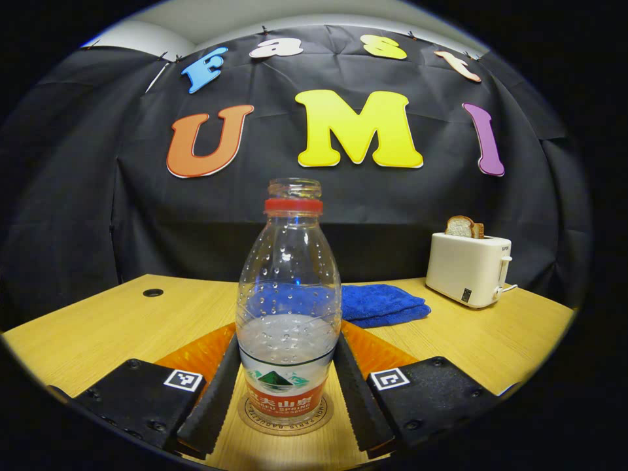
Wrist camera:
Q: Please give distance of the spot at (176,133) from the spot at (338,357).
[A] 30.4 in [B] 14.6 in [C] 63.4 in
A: A
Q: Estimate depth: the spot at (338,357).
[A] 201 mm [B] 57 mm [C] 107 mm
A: C
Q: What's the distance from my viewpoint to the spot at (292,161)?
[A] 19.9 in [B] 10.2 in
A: A
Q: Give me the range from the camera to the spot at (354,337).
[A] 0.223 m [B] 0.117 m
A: B
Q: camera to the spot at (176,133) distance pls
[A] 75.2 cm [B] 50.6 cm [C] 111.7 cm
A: B
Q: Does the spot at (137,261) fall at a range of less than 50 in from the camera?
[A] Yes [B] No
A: A
